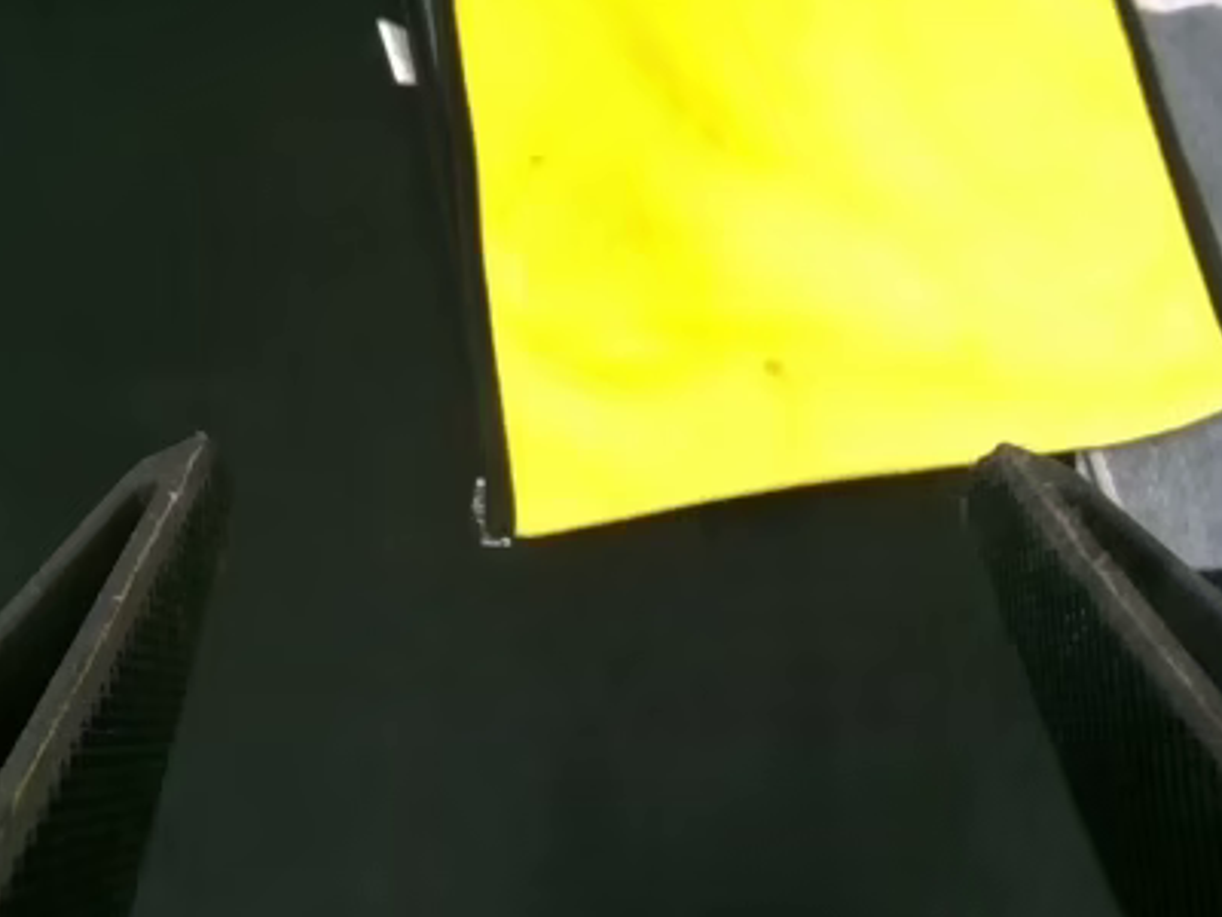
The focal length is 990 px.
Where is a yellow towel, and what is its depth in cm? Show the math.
Pixel: (838, 252)
Opposite edges: (483, 250), (1163, 165)
Size in pixels = √((1163 − 483)² + (250 − 165)²) = 685 px
Physical size ≈ 28.5 cm
Depth = focal length × physical size / size in pixels = 990 × 28.5 / 685 = 41.2 cm
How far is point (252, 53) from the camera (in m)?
0.395
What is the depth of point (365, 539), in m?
0.369
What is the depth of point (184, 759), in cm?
35.2
